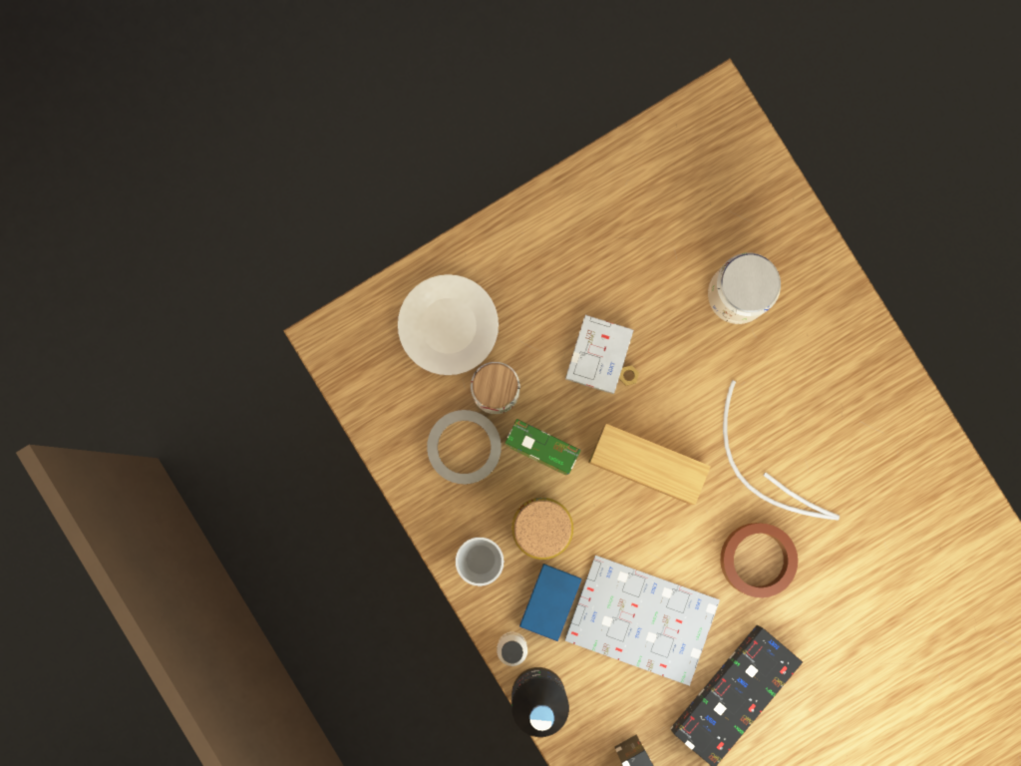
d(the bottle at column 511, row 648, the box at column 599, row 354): 0.43 meters
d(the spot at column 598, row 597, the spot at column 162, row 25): 1.40 meters
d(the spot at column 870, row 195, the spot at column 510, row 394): 1.09 meters
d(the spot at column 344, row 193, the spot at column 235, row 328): 0.31 meters
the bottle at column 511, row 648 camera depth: 2.66 meters
